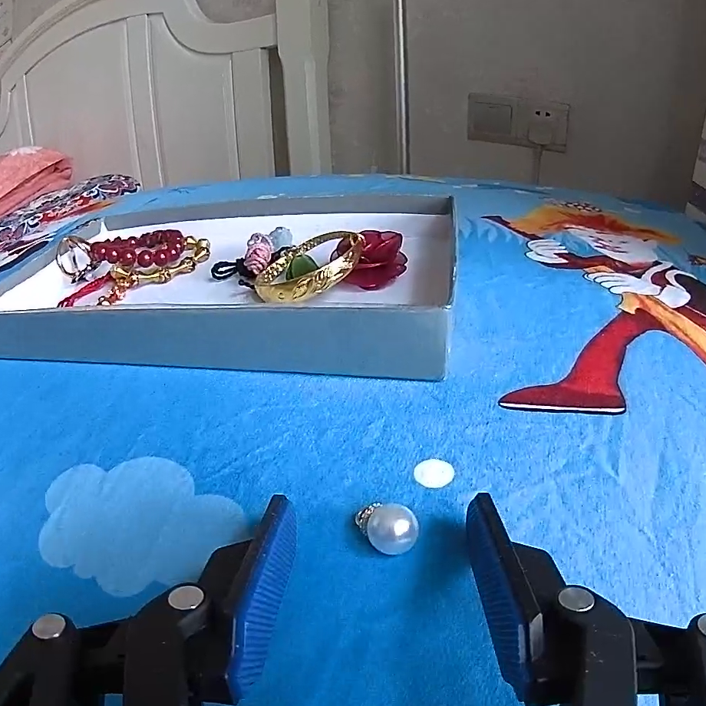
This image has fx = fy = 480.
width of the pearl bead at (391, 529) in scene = 15 mm
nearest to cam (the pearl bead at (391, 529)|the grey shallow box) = the pearl bead
